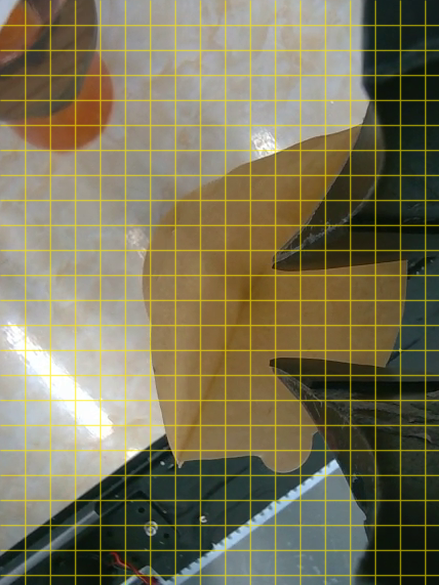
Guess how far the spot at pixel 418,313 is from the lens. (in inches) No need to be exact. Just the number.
16

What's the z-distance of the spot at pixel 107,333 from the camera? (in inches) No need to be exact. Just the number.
14

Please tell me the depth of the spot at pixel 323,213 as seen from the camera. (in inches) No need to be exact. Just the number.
4

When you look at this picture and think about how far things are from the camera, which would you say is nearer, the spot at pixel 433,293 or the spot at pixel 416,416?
spot at pixel 416,416

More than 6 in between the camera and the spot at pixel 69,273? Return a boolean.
True

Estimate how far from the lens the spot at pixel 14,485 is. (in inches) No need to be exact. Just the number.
15

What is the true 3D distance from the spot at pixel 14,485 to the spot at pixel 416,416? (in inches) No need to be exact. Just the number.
17

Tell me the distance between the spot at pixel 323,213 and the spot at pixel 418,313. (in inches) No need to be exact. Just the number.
14

